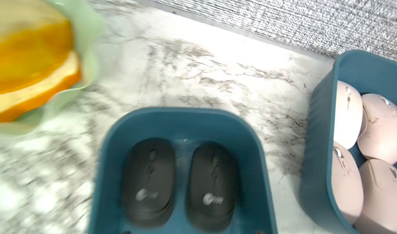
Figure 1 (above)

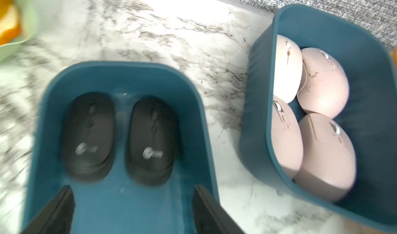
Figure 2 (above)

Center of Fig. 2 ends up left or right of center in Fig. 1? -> right
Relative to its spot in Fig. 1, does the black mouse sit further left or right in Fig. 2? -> left
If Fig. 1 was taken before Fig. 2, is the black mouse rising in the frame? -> yes
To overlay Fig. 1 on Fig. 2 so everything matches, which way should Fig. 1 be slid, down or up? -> up
